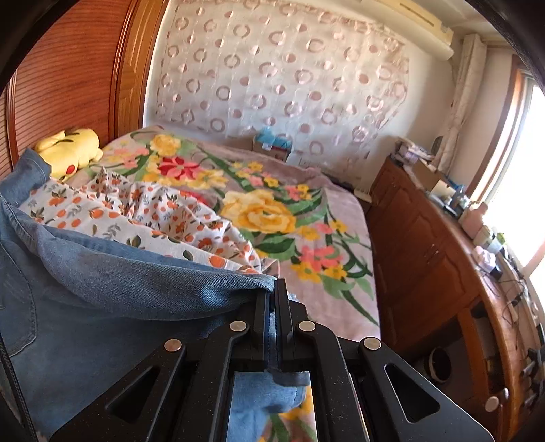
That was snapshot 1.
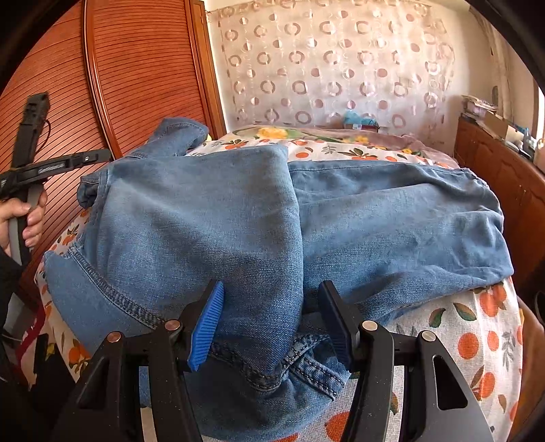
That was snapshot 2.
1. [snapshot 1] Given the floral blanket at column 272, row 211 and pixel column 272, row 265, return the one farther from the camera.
floral blanket at column 272, row 211
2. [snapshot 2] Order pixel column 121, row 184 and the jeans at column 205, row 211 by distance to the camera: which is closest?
jeans at column 205, row 211
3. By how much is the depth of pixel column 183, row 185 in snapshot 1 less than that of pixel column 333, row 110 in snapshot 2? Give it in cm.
89.5
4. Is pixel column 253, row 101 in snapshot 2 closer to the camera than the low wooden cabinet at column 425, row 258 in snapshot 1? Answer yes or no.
no
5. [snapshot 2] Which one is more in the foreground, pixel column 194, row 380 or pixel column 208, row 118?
pixel column 194, row 380
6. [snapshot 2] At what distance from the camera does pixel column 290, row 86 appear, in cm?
166.2
